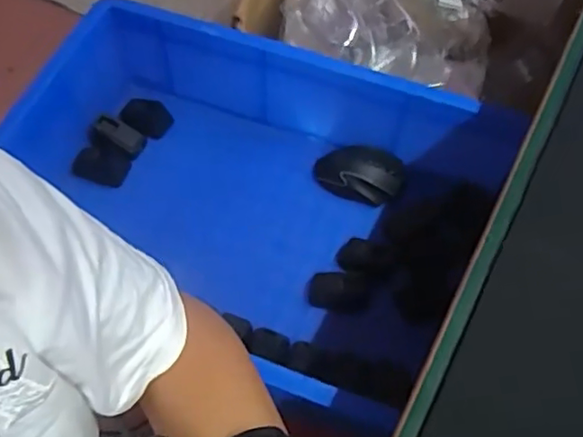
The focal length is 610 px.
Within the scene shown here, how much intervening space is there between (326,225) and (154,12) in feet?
1.140

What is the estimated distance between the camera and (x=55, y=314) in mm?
254

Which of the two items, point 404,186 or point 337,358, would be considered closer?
point 337,358

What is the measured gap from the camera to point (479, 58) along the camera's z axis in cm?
92.2

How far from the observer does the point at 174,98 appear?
0.874m

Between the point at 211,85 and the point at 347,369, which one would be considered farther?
the point at 211,85

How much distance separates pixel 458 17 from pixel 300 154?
15.51 inches

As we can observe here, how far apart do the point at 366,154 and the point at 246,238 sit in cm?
18.8

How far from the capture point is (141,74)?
0.876 meters

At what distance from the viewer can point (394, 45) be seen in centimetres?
92.0

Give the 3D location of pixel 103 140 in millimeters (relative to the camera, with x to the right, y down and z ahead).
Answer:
(-250, -103, 807)

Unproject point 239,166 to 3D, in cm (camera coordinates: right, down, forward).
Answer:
(-7.1, -7.1, 83.2)

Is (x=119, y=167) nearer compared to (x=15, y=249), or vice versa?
(x=15, y=249)

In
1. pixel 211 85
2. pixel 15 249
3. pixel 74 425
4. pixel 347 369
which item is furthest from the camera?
pixel 211 85

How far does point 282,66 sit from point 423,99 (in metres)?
0.180

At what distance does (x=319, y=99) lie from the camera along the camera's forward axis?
2.562 feet

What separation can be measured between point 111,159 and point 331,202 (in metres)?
0.298

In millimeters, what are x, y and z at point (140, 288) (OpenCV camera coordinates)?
(-83, 38, 332)

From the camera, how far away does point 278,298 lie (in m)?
0.728

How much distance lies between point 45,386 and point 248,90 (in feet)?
2.016

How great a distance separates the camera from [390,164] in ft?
2.554

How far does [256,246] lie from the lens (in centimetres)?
77.8

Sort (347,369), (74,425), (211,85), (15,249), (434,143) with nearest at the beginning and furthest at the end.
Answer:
(15,249) < (74,425) < (347,369) < (434,143) < (211,85)
